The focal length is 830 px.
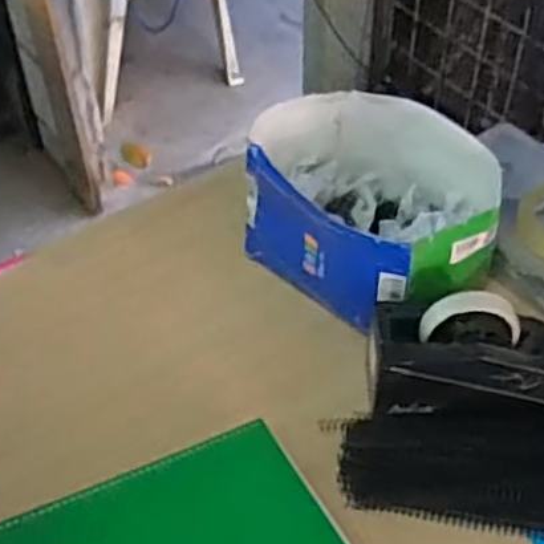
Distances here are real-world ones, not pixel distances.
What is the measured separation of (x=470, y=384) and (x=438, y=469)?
93mm

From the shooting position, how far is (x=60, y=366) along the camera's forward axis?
797 mm

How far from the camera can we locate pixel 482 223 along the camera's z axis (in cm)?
76.4

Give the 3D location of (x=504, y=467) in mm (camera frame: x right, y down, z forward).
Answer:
(218, 183, 755)

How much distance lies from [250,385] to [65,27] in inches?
70.86

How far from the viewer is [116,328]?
2.778 ft

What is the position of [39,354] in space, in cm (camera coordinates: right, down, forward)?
(-22.4, 8.2, 81.2)

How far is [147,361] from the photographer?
810 millimetres

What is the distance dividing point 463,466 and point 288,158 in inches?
15.15

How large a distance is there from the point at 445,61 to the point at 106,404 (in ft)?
2.025

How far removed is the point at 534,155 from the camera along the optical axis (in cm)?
100.2

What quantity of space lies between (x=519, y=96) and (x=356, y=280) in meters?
0.368

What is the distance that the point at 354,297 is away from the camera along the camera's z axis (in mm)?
817

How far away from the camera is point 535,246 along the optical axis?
2.935 feet

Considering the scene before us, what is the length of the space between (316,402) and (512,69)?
1.596 ft

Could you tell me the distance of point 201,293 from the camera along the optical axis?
90.0cm

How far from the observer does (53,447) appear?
0.729m

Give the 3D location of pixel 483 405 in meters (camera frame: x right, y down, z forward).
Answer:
(0.206, 0.130, 0.794)
